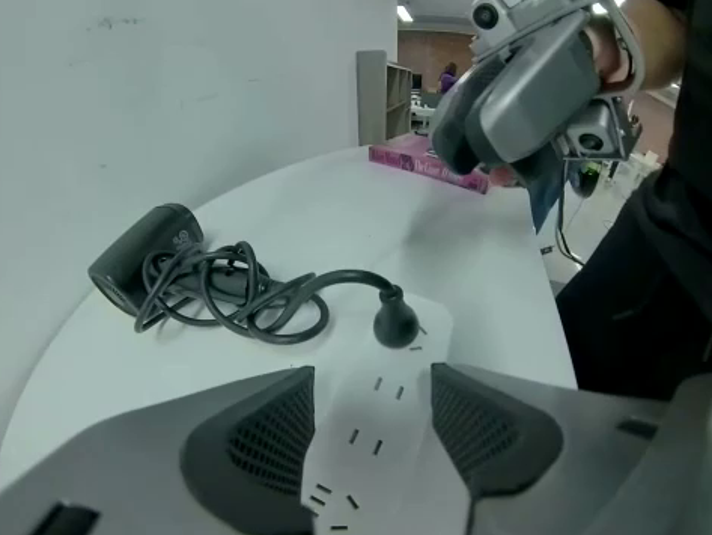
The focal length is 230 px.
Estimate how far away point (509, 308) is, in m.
0.18
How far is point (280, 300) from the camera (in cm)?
16.4
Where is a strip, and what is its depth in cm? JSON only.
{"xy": [371, 463], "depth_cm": 9.1}
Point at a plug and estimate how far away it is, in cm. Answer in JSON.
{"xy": [396, 321], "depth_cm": 12.9}
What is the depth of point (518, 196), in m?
0.35
